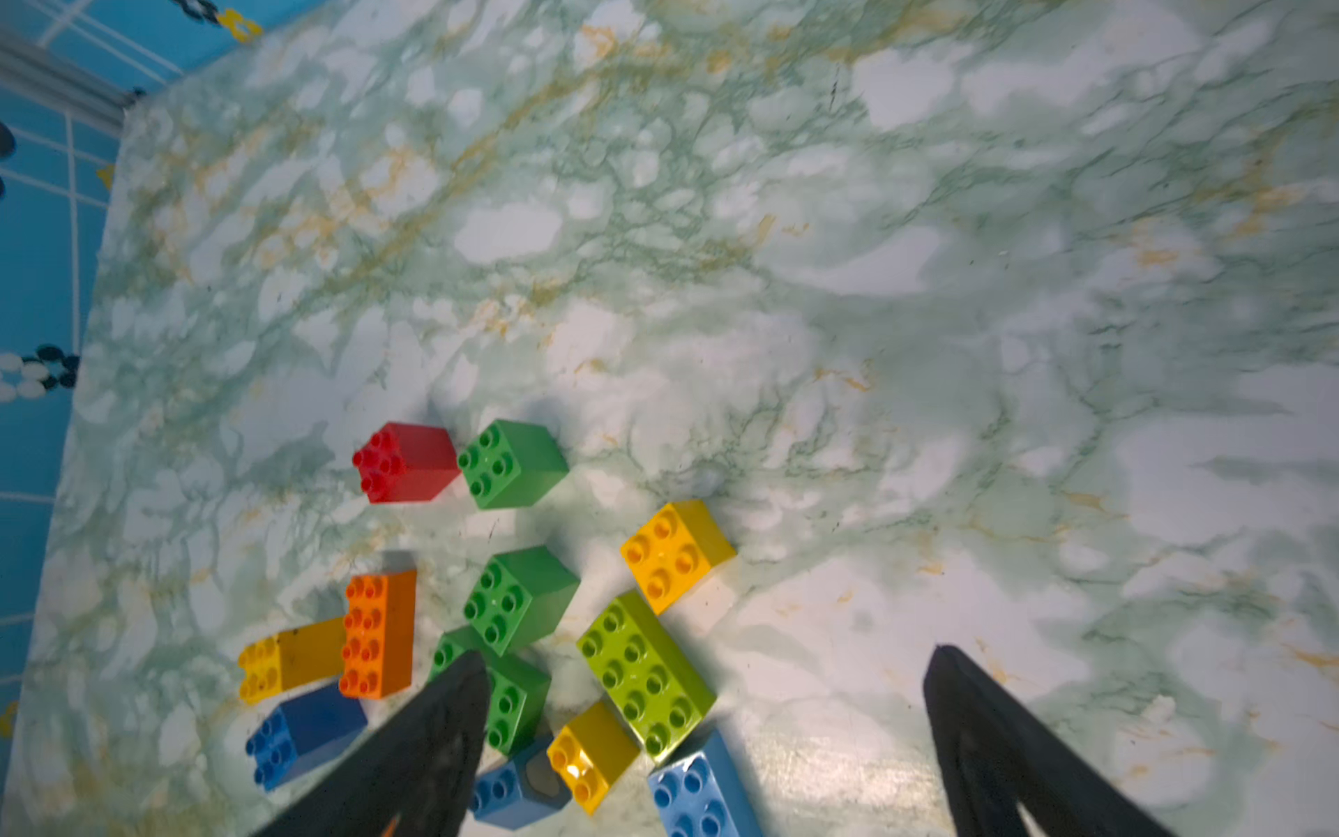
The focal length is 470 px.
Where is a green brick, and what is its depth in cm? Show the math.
Pixel: (653, 684)
Opposite edges: (613, 699), (679, 650)
Apparent size = √((679 − 613)² + (699 − 650)²) = 82 px
Physical size ≈ 3.7 cm
Distance from the camera = focal length × physical size ÷ apparent size = 470 × 3.7 ÷ 82 = 21.2 cm
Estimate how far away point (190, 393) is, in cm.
39.7
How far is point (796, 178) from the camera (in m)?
0.238
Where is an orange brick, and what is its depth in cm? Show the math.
Pixel: (379, 623)
Opposite edges: (345, 631), (413, 635)
Apparent size = √((413 − 345)² + (635 − 631)²) = 68 px
Physical size ≈ 3.9 cm
Distance from the camera = focal length × physical size ÷ apparent size = 470 × 3.9 ÷ 68 = 27.0 cm
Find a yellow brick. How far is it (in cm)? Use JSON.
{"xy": [593, 751], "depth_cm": 21.1}
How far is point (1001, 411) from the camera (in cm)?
19.5
